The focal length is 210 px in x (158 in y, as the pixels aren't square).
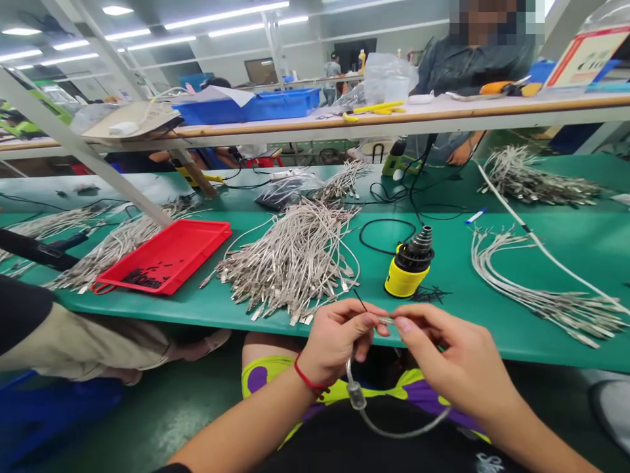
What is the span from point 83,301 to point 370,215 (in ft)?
3.477

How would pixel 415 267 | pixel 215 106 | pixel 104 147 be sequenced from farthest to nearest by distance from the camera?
pixel 104 147
pixel 215 106
pixel 415 267

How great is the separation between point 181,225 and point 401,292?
0.844 metres

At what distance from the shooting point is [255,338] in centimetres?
60.8

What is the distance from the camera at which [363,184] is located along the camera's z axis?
41.55 inches

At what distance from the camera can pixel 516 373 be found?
72.5cm

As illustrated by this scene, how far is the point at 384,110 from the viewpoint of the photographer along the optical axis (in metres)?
0.449

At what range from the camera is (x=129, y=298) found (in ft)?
2.153

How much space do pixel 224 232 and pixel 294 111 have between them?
0.555m

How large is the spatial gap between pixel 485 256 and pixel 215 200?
118.3cm

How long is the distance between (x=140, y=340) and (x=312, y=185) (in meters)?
1.108

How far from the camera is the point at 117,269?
2.290ft

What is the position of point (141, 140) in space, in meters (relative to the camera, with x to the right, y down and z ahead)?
(-0.428, -0.314, 0.521)

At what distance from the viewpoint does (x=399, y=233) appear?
0.708 meters

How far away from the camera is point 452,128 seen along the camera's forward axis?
16.40 inches

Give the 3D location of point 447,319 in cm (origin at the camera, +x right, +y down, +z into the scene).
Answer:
(13.3, 10.9, 20.2)

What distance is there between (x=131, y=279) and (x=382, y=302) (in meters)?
0.788

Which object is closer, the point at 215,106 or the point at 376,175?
the point at 215,106

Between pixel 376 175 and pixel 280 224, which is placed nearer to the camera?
pixel 280 224

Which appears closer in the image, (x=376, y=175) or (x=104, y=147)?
(x=104, y=147)

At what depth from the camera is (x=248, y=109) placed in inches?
19.86

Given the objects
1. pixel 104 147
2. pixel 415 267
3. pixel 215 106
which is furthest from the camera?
pixel 104 147

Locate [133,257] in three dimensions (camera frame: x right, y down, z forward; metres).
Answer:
(-0.637, 0.099, 0.742)
